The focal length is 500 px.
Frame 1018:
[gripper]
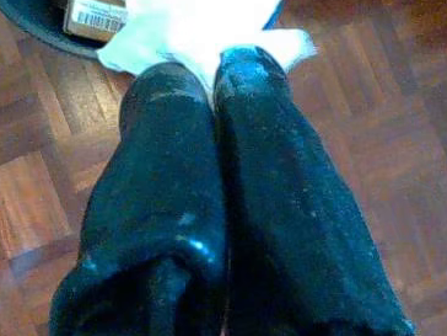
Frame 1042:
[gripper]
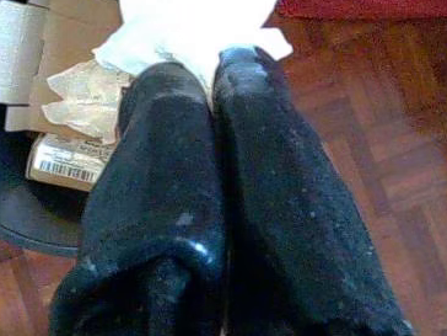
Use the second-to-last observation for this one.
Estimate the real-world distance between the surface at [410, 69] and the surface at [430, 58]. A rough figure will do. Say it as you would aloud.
Three centimetres
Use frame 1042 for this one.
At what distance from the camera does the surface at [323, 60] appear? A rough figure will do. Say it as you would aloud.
Sixty-eight centimetres
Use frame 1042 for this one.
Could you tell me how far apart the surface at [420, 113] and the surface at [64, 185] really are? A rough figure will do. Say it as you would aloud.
Forty-eight centimetres
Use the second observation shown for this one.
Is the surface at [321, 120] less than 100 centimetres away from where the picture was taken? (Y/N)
Y
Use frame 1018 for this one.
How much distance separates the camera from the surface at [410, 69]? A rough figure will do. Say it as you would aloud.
Sixty-nine centimetres
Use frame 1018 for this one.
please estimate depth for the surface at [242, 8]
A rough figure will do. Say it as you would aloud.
Ten centimetres
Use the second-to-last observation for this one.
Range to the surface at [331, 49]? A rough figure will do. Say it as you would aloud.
Sixty-eight centimetres
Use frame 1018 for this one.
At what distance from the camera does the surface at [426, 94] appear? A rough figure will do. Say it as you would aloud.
Sixty-nine centimetres
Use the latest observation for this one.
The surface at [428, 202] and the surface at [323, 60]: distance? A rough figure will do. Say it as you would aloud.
Twenty-four centimetres
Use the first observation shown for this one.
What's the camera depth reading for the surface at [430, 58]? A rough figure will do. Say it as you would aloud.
Sixty-nine centimetres
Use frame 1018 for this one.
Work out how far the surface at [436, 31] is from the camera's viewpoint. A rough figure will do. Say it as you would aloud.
Sixty-nine centimetres
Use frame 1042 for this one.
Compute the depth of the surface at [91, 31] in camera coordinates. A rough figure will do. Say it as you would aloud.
Fifty-one centimetres
